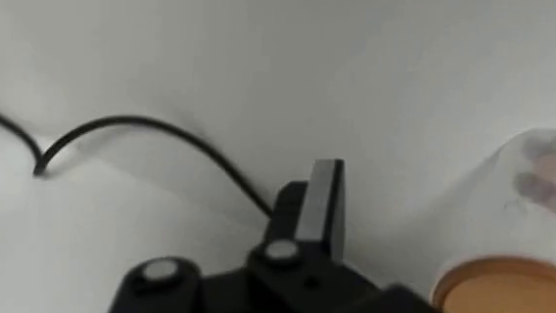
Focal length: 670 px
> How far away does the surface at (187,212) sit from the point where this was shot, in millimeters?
583
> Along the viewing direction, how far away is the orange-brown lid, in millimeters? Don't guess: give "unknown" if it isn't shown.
346
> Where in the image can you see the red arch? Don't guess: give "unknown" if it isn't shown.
unknown
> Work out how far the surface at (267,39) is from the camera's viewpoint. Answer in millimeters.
472
